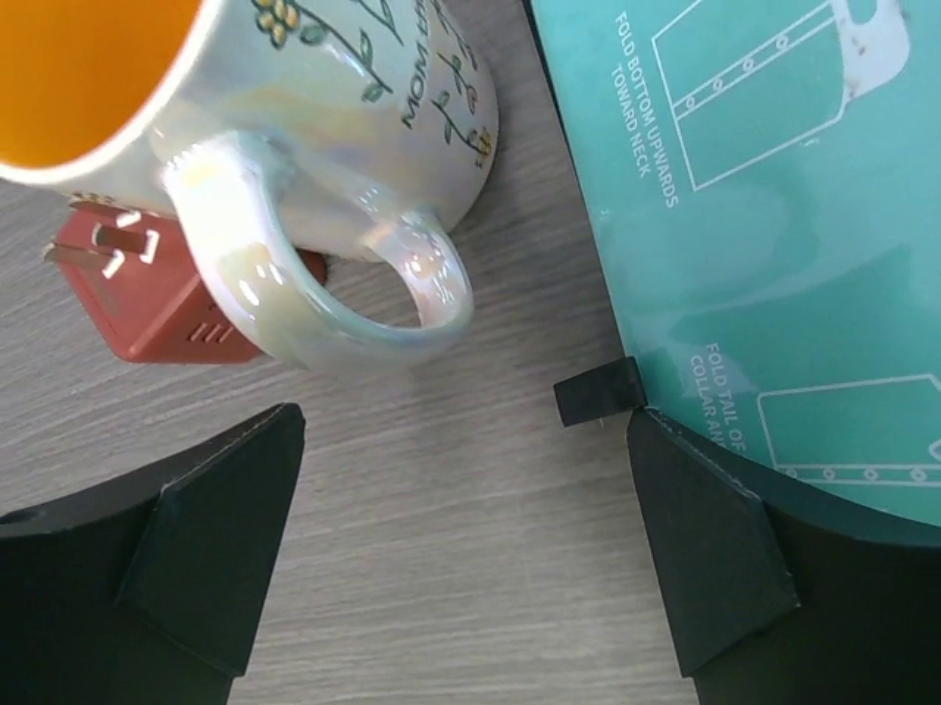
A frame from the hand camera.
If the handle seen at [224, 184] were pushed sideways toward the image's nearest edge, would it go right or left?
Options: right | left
left
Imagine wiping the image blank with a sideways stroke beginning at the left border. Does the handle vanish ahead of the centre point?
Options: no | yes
yes
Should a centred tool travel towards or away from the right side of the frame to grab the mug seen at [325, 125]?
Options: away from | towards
away from
